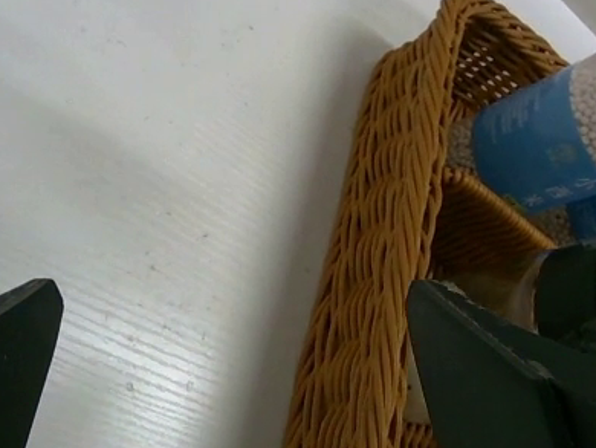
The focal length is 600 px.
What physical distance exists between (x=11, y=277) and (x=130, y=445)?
72mm

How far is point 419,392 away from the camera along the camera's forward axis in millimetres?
256

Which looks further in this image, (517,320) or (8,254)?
(517,320)

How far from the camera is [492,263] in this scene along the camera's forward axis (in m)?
0.299

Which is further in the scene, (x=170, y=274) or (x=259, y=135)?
(x=259, y=135)

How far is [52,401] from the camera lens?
19.3cm

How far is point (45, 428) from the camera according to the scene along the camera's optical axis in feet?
0.621

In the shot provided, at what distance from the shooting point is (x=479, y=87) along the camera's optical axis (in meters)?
0.368

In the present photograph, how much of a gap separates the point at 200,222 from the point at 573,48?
16.30 inches

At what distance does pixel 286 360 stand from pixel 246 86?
0.129 m

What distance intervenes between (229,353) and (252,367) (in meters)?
0.012

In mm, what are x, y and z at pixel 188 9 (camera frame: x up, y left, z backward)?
(100, 51, -275)

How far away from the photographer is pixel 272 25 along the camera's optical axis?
1.006 feet

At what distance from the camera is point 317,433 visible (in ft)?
0.750

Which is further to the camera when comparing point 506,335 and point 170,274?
point 170,274

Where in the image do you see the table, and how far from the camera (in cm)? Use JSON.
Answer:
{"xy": [78, 81], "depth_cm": 23.1}

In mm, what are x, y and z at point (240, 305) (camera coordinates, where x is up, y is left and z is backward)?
(-34, 24, -249)

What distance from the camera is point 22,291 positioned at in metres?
0.129
